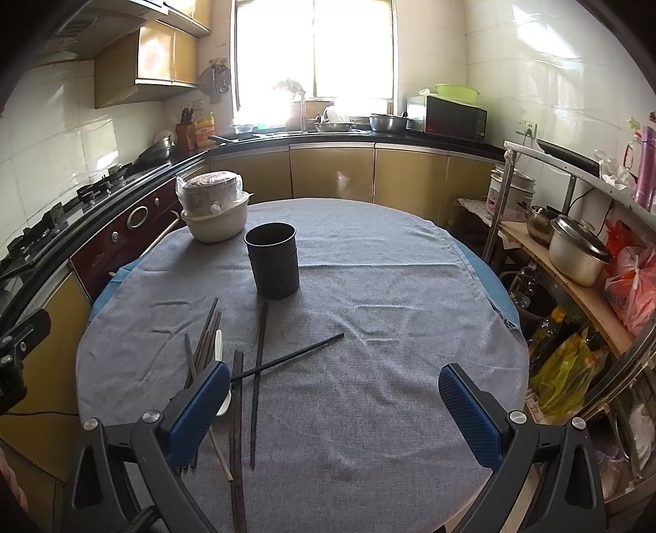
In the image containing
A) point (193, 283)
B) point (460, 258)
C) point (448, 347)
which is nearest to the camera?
point (448, 347)

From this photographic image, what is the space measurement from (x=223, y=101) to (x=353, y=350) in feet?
6.114

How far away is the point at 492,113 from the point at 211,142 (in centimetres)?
191.9

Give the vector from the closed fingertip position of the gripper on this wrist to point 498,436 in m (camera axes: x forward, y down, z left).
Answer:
(-0.072, 0.011, -0.052)

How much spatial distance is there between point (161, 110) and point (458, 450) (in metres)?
2.239

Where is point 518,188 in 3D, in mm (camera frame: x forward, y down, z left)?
(838, -451, -832)

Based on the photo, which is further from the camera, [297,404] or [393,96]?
[393,96]

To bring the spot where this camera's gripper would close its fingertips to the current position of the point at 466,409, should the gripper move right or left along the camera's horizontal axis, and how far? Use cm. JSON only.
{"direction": "right", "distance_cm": 5.1}

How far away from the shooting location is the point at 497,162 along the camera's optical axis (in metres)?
1.137

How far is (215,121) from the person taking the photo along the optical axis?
4.450ft

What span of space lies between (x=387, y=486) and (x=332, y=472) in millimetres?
58

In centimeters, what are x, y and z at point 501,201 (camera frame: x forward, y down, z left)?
(69.6, -30.6, -58.8)

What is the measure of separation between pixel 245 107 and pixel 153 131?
69.1cm

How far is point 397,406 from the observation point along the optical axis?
262mm

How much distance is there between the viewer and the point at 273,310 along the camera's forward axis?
0.388 m

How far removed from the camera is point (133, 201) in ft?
1.803

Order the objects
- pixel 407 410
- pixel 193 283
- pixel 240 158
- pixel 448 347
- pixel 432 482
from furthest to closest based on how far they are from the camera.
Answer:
1. pixel 240 158
2. pixel 193 283
3. pixel 448 347
4. pixel 407 410
5. pixel 432 482

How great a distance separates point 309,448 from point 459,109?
1.698 metres

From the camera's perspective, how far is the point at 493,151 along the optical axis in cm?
113.1

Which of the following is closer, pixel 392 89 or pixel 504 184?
pixel 504 184

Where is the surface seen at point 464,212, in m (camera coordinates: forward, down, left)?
(1.286, -0.452, -0.776)

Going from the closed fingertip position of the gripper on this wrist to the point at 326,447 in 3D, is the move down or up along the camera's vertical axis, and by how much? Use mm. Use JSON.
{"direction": "down", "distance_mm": 129}

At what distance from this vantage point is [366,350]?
1.071 ft

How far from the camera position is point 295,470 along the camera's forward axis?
206 mm

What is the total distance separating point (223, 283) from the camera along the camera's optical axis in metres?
0.446

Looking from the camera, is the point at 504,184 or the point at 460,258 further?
the point at 504,184

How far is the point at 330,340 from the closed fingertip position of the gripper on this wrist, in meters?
0.214
